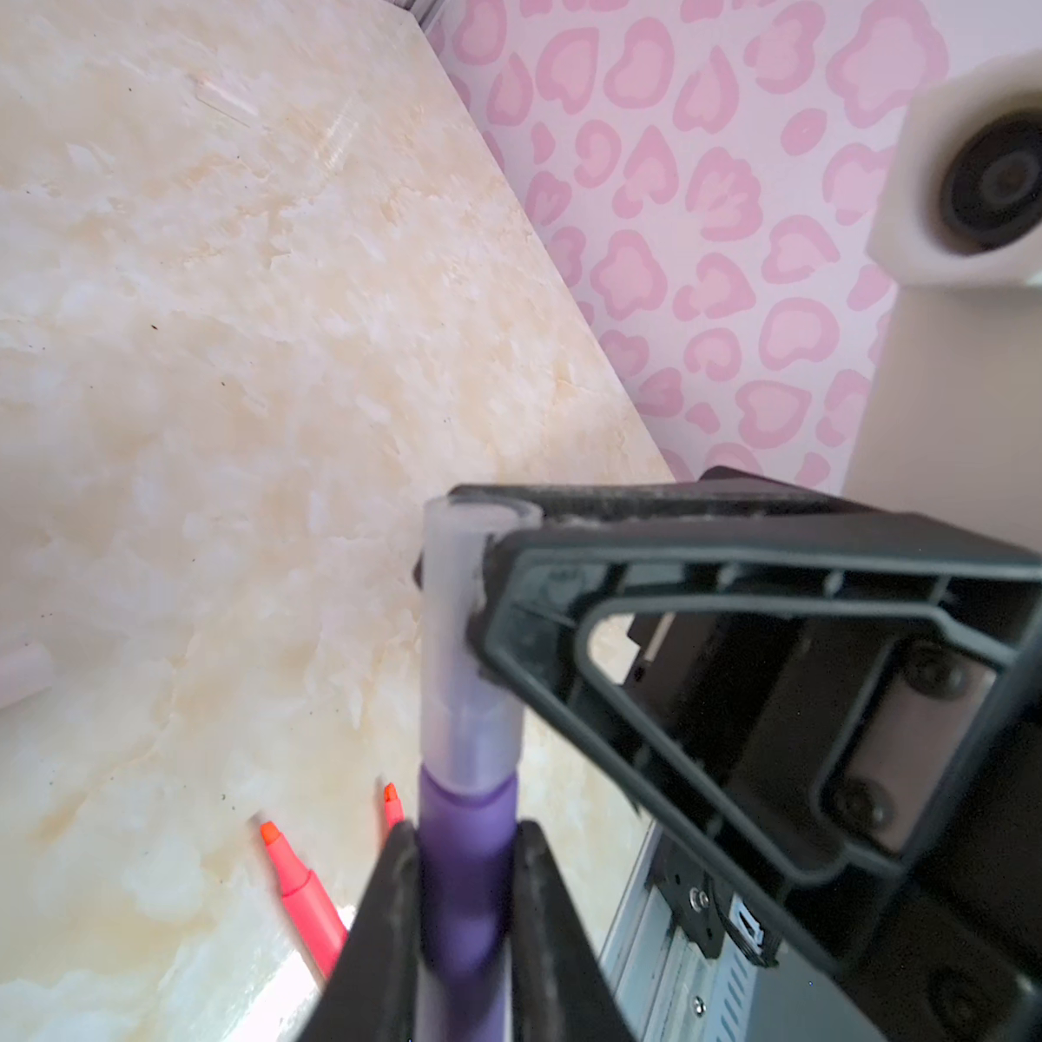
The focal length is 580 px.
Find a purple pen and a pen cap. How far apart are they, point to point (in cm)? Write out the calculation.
Purple pen: at (462, 946), depth ≈ 8.2 cm
Pen cap: at (491, 743), depth ≈ 7.9 cm
Offset in the image plane ≈ 2.8 cm
Depth offset = 8.2 - 7.9 = 0.3 cm
Total distance = √(offset in the image plane² + depth offset²) = √(2.8² + 0.3²) = 2.8 cm
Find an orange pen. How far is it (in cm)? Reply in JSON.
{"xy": [306, 899], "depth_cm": 22.9}
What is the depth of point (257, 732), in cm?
25.0
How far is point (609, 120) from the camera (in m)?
0.62
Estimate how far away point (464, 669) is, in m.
0.08
